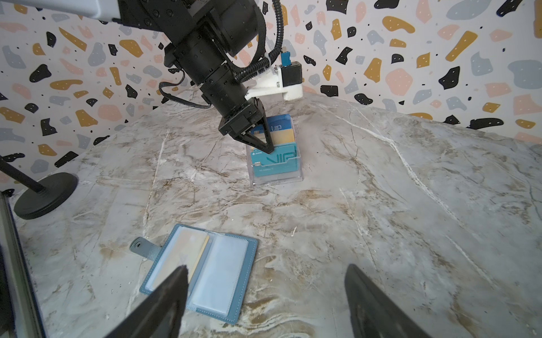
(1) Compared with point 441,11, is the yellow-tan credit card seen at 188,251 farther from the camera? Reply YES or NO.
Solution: NO.
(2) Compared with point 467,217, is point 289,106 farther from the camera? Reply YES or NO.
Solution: YES.
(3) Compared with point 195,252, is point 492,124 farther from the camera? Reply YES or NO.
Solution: YES.
